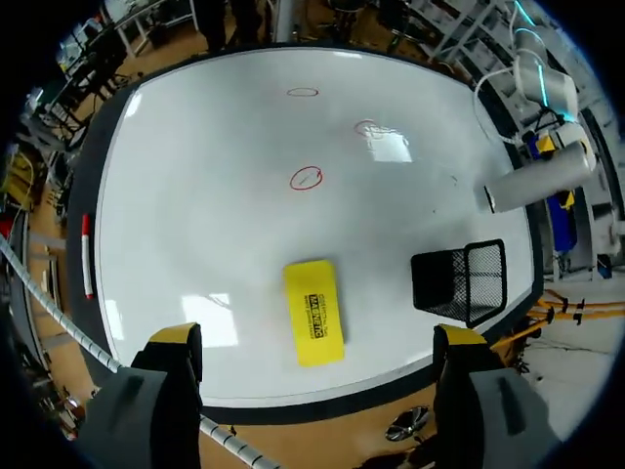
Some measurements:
Prompt: 2 cm wide hole, the yellow eraser @ (311, 280) pass or not
(Y/N)
Response: N

